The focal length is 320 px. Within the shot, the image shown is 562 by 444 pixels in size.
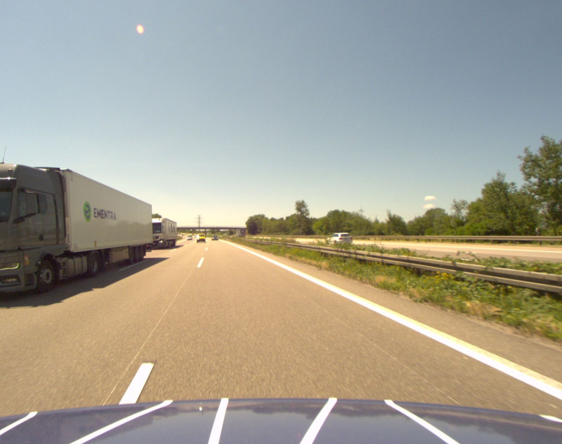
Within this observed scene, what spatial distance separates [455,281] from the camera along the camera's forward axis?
7955 millimetres

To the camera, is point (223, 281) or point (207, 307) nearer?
point (207, 307)

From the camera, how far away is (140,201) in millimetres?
19523

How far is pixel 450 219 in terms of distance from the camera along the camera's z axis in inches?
1927

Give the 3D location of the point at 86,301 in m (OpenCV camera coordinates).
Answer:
(-5.19, 2.11, 7.60)

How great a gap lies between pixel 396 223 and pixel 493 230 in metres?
20.3

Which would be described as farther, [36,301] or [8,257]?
[36,301]

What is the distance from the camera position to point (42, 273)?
816cm

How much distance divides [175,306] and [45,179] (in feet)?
19.9

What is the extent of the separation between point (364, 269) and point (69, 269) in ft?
34.2

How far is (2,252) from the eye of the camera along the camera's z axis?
22.9 ft

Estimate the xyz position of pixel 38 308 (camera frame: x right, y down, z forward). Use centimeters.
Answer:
(-606, 214, 691)

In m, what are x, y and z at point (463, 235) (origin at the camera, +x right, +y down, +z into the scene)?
(19.79, 1.68, 40.17)

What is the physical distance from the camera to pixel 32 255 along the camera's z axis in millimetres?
7647

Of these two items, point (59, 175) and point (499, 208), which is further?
point (499, 208)

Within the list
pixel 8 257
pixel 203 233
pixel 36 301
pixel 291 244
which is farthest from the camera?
pixel 203 233

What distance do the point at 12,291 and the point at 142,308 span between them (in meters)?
3.69

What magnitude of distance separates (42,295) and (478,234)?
133 ft

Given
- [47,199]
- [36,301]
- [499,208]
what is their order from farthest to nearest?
[499,208], [47,199], [36,301]

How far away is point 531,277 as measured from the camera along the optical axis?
6.50m

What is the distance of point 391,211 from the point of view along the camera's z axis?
5685 centimetres

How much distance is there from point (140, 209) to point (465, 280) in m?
17.7

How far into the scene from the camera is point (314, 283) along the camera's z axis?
10350mm
